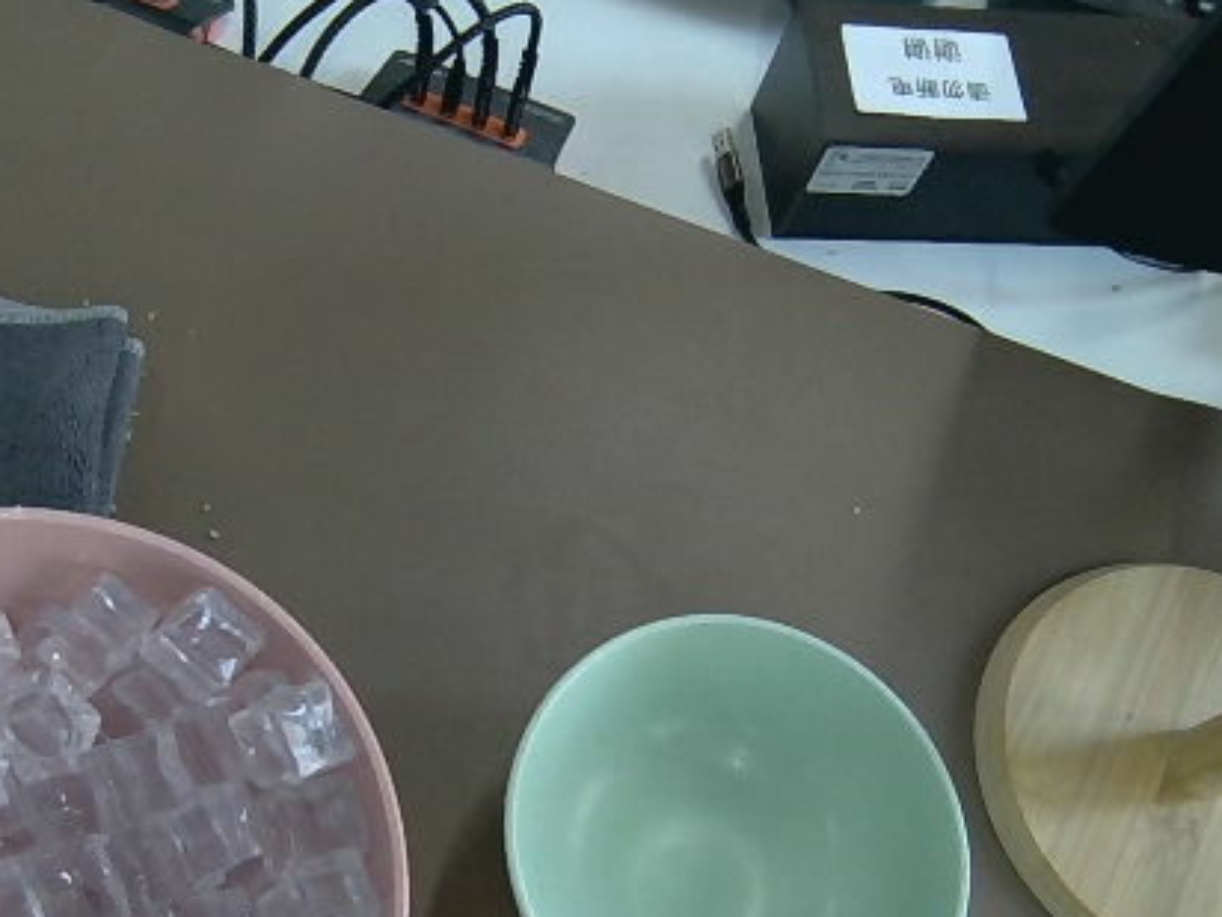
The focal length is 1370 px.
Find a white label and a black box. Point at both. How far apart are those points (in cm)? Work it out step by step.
White label: at (906, 69), depth: about 61.5 cm
Black box: at (944, 179), depth: about 62.4 cm
Offset in the image plane: about 5.1 cm
Depth offset = 62.4 - 61.5 = 0.9 cm
Total distance = sqrt(offset in the image plane^2 + depth offset^2) = sqrt(5.1^2 + 0.9^2) = 5.2 cm
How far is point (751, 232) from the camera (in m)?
0.66
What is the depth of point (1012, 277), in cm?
66.8
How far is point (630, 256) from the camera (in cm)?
51.9
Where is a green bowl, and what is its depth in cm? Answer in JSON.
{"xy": [734, 817], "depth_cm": 43.2}
